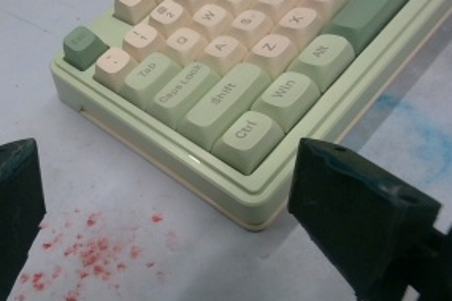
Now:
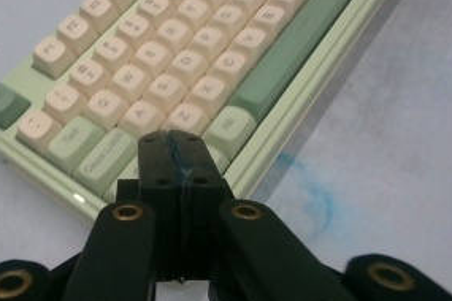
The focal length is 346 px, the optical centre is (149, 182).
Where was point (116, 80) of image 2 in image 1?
[196, 18]
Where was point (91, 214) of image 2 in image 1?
[162, 146]
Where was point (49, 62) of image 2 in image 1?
[130, 7]
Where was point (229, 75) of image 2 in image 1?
[322, 4]
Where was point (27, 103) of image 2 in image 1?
[106, 47]
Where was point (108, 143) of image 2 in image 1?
[185, 75]
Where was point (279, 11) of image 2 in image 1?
out of view
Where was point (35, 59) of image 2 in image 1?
[116, 7]
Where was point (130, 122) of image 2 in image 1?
[210, 55]
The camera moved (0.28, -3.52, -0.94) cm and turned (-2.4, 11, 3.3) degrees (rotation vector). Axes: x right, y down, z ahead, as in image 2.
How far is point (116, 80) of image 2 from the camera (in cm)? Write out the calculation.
Same point in image 1: (196, 18)
Lens distortion: small
With the camera's turn undone = (196, 18) rotated by (2.4, -11, -3.3) degrees = (119, 0)
Shift in y = 0 − 80 = -80 px
Pixels from centre = 0 − 182 = -182 px
Depth = (focal length × move down − pixels from centre × move ahead) / shift = (346 × (-3.52) − (-182) × (-0.94)) / (-80) = (-1217.92 − 171.08) / (-80) = -1389 / (-80) = 17.4 cm
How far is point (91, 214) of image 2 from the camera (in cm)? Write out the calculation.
Same point in image 1: (162, 146)
Lens distortion: small
With the camera's turn undone = (162, 146) rotated by (2.4, -11, -3.3) degrees = (92, 132)
Shift in y = 132 − 214 = -82 px
Pixels from centre = 132 − 182 = -50 px
Depth = (focal length × move down − pixels from centre × move ahead) / shift = (346 × (-3.52) − (-50) × (-0.94)) / (-82) = (-1217.92 − 47) / (-82) = -1264.92 / (-82) = 15.4 cm
